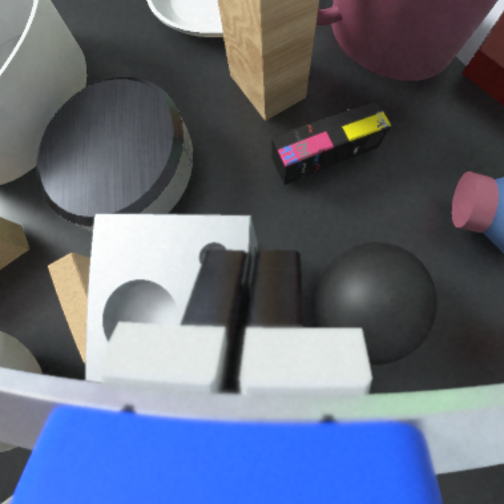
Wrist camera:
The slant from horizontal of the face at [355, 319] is 35 deg.
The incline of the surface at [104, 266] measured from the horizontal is 0 deg.
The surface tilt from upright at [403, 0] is 2 deg.
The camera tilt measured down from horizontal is 81 deg.
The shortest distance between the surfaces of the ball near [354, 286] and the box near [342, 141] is 2 inches.
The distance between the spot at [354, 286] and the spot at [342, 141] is 3 inches.
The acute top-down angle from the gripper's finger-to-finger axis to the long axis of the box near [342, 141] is 24 deg.
